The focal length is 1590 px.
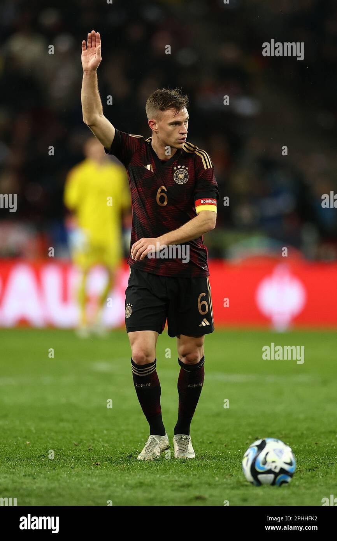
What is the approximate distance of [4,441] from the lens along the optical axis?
33.6 ft

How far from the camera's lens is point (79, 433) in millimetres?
10891

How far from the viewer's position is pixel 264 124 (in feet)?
112

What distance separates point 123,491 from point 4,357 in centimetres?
1087

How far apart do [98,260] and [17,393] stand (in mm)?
8680

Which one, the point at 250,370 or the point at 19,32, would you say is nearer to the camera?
the point at 250,370

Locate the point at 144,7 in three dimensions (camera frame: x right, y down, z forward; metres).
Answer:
(-0.48, -5.36, 32.44)

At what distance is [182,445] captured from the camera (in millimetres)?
9484

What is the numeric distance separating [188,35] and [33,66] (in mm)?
4472

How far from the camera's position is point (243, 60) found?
1355 inches

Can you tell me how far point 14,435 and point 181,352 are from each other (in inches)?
64.2

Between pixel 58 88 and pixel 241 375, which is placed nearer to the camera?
pixel 241 375

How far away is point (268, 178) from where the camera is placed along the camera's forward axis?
31219 millimetres

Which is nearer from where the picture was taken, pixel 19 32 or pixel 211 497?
pixel 211 497

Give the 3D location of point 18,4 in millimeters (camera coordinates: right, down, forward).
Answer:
(-2925, -5165, 30953)

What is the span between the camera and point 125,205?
22687 mm

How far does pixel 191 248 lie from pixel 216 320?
15438 mm

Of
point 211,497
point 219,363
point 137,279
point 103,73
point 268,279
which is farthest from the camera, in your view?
point 103,73

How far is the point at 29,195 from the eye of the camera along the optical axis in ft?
97.8

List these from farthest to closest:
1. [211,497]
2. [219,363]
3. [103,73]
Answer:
[103,73] > [219,363] > [211,497]

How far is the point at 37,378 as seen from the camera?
1571 centimetres

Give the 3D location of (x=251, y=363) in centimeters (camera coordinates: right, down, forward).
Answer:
(93, 105, 1795)

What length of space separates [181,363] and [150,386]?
0.41 m
